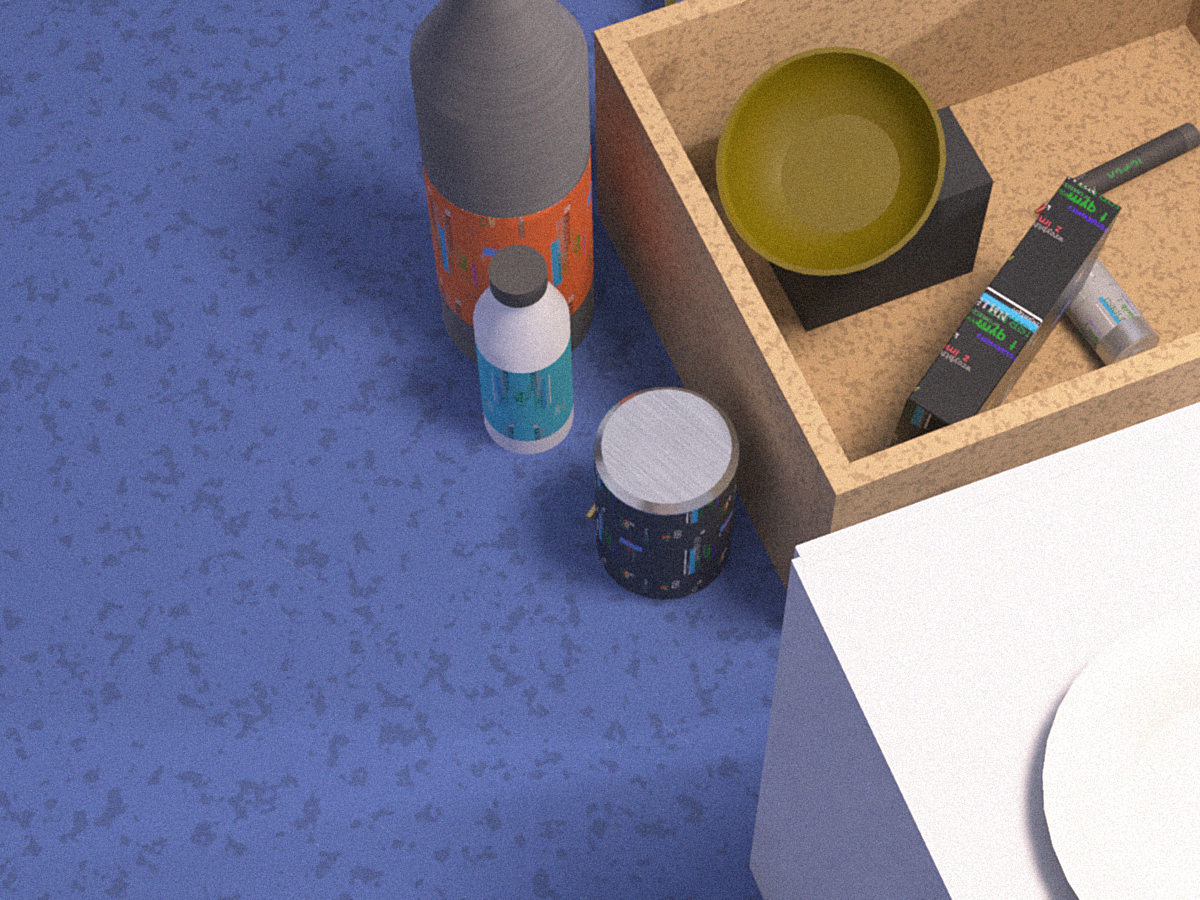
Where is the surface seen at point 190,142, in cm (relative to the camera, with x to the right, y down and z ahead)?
(-24.7, -18.6, 141.9)

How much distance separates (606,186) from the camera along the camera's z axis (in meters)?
1.343

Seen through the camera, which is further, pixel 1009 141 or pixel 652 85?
pixel 1009 141

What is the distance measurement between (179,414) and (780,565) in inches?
13.81

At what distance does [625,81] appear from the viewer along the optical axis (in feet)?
4.020

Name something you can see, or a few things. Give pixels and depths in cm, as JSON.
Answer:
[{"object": "can", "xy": [665, 492], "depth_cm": 117.7}, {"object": "box", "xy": [1012, 314], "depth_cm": 121.0}]

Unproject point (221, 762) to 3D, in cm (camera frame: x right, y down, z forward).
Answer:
(-19.8, 16.3, 122.7)

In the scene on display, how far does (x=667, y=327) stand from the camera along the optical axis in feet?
4.335

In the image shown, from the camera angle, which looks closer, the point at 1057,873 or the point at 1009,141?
the point at 1057,873

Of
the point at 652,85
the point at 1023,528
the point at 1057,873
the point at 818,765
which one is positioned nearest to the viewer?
the point at 1057,873

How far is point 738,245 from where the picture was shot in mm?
1375

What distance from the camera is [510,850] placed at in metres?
1.203

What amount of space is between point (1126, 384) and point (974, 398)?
0.085 m

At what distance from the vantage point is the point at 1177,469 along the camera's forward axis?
901 millimetres

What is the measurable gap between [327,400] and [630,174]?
8.54 inches

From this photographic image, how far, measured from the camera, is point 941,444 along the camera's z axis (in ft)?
3.674

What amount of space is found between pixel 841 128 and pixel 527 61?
0.732ft

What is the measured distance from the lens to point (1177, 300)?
1354 millimetres
